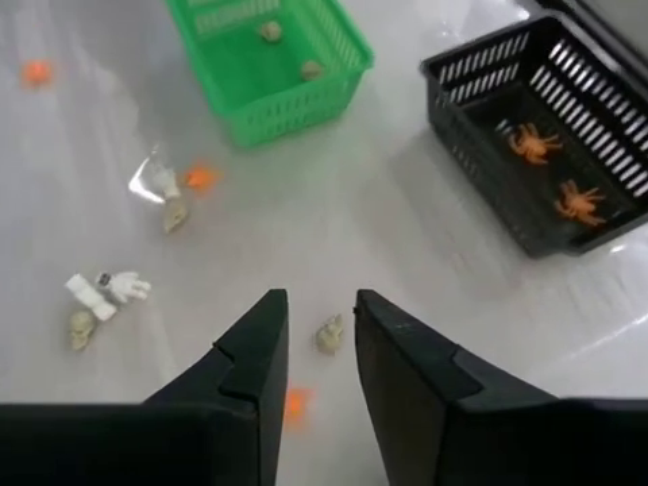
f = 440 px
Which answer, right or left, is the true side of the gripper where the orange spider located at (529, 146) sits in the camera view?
right

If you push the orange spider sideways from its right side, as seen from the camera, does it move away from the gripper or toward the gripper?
toward the gripper

